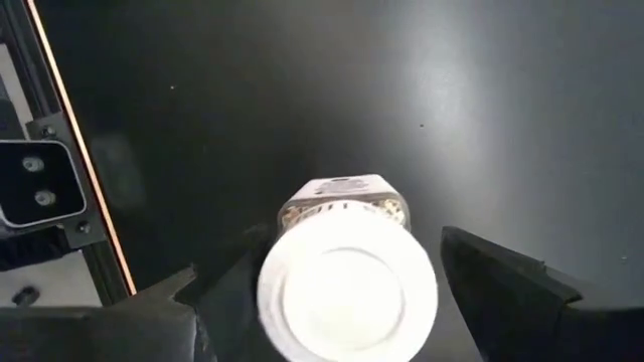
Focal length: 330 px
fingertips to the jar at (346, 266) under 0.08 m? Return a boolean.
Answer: True
